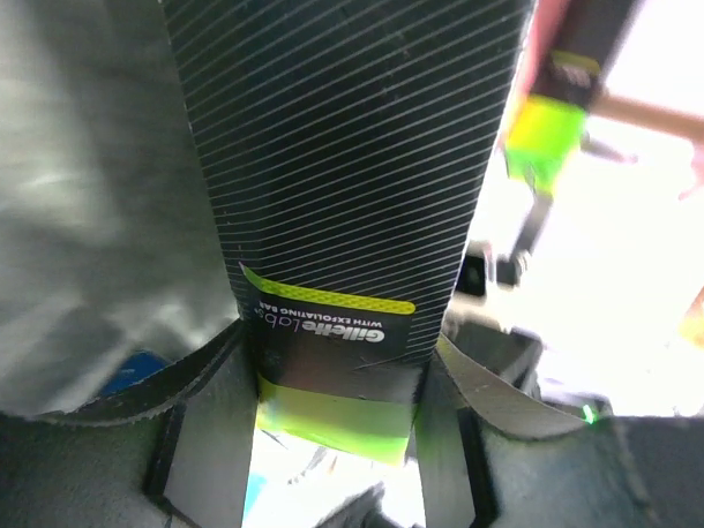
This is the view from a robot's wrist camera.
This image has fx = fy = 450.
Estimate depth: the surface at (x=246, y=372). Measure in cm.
It's about 11.5 centimetres away.
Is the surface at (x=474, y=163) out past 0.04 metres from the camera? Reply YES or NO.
YES
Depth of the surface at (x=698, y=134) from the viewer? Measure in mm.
The surface at (x=698, y=134) sits about 438 millimetres away.
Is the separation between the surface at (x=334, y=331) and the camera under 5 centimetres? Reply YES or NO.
NO
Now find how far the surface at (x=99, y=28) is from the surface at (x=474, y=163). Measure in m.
Just about 0.094 metres.
